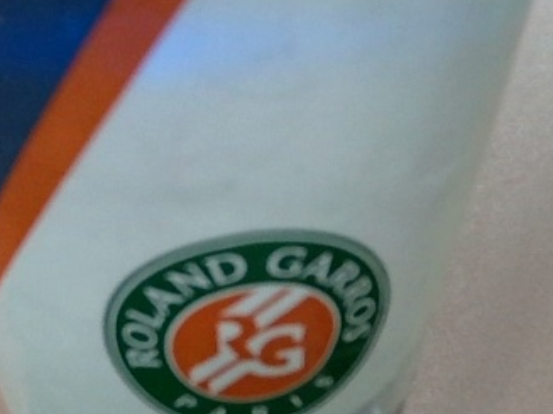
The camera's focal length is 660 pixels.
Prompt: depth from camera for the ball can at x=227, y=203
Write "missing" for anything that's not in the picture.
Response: 0.060 m

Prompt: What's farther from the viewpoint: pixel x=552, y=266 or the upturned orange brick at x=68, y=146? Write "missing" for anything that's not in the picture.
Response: missing

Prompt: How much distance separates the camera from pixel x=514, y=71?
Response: 0.339 m

